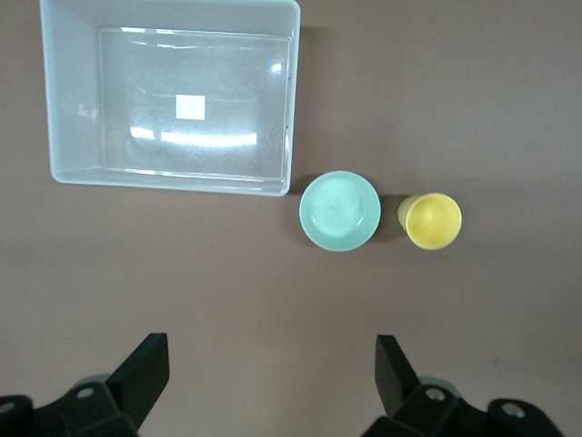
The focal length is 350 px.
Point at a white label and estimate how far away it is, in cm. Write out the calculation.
Location: (191, 106)
Edge pixels: (175, 107), (205, 107)
Span in the image = 205 − 175 = 30 px
Physical span ≈ 4.5 cm
Distance = focal length × physical span ÷ span in the image = 350 × 4.5 ÷ 30 = 52.5 cm
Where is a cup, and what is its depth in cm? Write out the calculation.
Location: (431, 218)
Edge pixels: (426, 193), (434, 249)
Span in the image = √((434 − 426)² + (249 − 193)²) = 57 px
Physical span ≈ 8.7 cm
Distance = focal length × physical span ÷ span in the image = 350 × 8.7 ÷ 57 = 53.4 cm
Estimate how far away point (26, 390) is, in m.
0.639
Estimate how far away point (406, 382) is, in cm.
11.4
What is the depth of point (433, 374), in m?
0.617
